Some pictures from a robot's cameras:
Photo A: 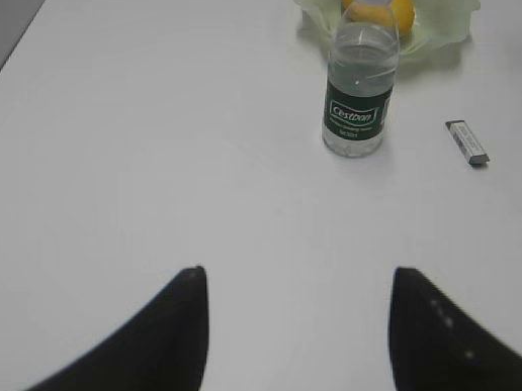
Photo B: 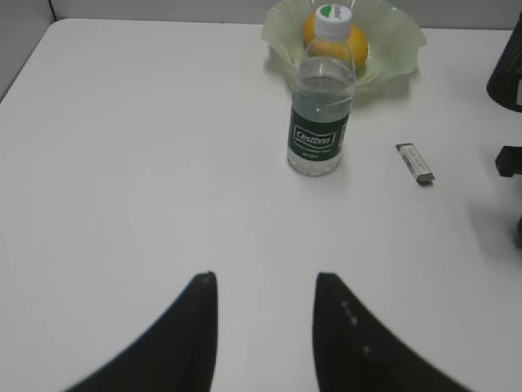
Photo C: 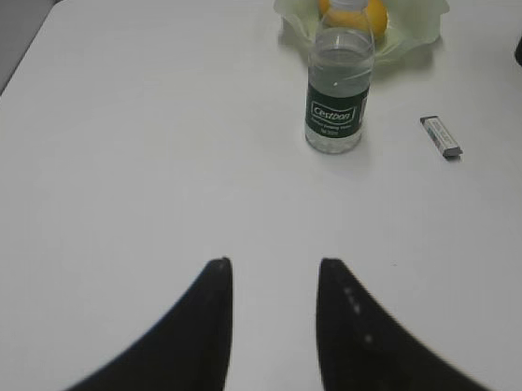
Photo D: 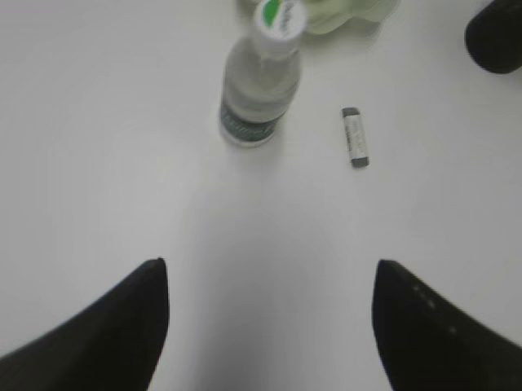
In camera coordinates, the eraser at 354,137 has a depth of 16.0 inches.
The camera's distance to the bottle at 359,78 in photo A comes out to 15.8 inches.
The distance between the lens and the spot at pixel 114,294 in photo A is 15.2 inches.
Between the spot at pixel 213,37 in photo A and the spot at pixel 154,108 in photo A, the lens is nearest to the spot at pixel 154,108 in photo A.
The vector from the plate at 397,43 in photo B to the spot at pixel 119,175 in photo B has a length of 16.1 inches.
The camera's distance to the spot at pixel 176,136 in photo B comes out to 20.1 inches.
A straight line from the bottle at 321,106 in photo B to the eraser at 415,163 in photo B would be 5.6 inches long.
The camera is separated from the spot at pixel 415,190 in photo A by 17.6 inches.
